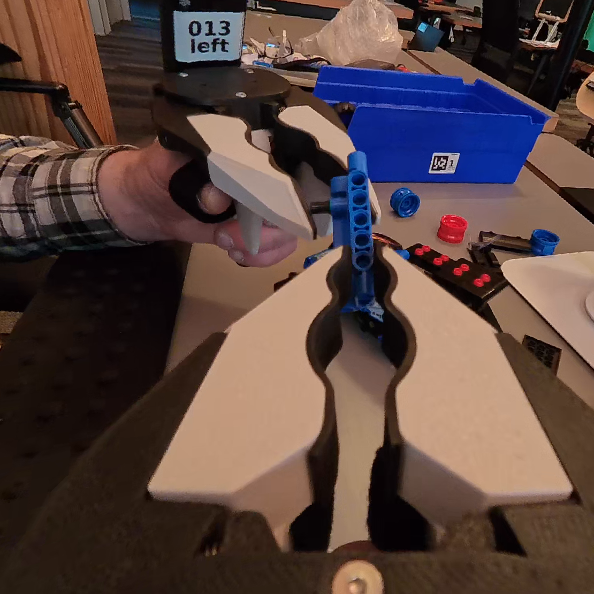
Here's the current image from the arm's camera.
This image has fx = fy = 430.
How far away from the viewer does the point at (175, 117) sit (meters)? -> 0.226 meters
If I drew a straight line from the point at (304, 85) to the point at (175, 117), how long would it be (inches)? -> 24.4 inches
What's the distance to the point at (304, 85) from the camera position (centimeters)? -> 76.9 centimeters
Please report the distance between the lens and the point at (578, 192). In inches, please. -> 23.6 inches
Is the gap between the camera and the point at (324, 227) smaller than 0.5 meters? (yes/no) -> Yes
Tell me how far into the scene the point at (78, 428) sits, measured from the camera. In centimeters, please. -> 25.7 centimeters
